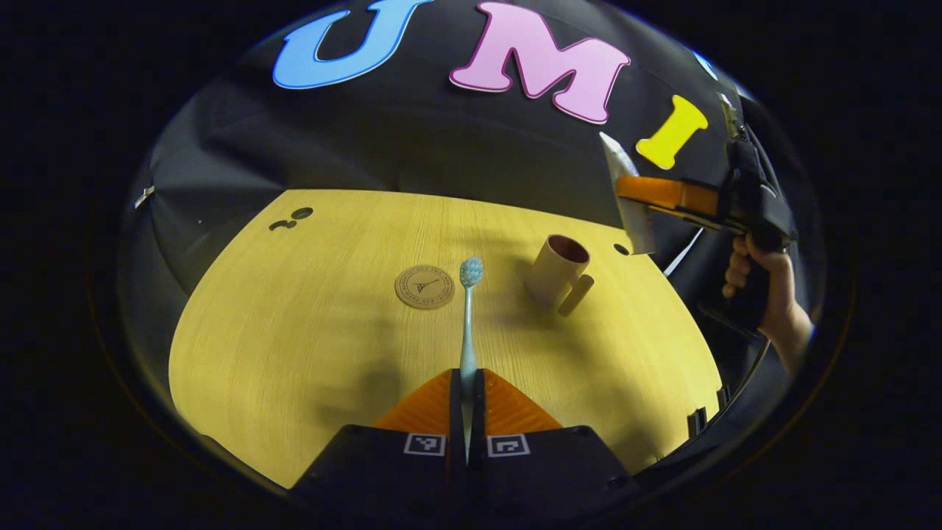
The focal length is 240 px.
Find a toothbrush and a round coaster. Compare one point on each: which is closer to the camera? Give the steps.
Toothbrush: at (472, 267), depth ≈ 15.7 cm
Round coaster: at (423, 282), depth ≈ 35.7 cm
Depths: 15.7 < 35.7
Closer to the camera: toothbrush
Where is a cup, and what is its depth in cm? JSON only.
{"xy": [554, 278], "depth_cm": 33.1}
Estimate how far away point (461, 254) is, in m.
0.431
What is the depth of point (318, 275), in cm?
32.1
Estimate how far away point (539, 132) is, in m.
0.421
